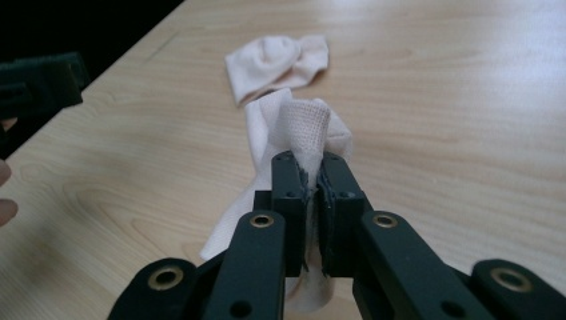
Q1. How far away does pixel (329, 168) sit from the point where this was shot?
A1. Somewhere near 9.3 cm.

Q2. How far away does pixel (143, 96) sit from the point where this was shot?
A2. Somewhere near 35.0 cm.

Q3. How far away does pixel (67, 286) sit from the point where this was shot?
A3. Somewhere near 20.7 cm.

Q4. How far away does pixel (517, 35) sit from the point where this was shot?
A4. Somewhere near 22.6 cm.

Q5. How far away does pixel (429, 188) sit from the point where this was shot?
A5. Somewhere near 17.2 cm.

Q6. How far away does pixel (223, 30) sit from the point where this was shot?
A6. Somewhere near 39.9 cm.

